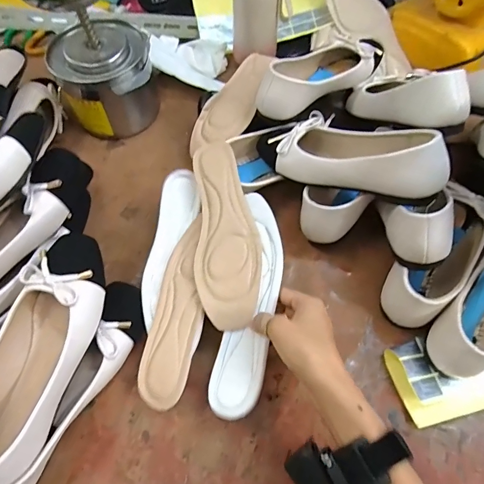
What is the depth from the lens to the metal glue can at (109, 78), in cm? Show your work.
Edge pixels: (103, 18), (104, 138)
Real size across the line of sight ≈ 17.6 cm
Apparent size = √((104 - 103)² + (138 - 18)²) = 120 px
Focal length ≈ 370 px
Depth = focal length × real size / apparent size = 370 × 17.6 / 120 = 54.3 cm
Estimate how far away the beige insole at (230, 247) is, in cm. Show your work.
Edge pixels: (224, 141), (226, 331)
Real size across the line of sight ≈ 21.8 cm
Apparent size = √((226 - 224)² + (331 - 141)²) = 190 px
Depth = focal length × real size / apparent size = 370 × 21.8 / 190 = 42.5 cm
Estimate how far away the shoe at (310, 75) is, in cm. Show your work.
Edge pixels: (256, 108), (378, 49)
Real size across the line of sight ≈ 19.4 cm
Apparent size = √((378 - 256)² + (108 - 49)²) = 136 px
Depth = focal length × real size / apparent size = 370 × 19.4 / 136 = 52.8 cm
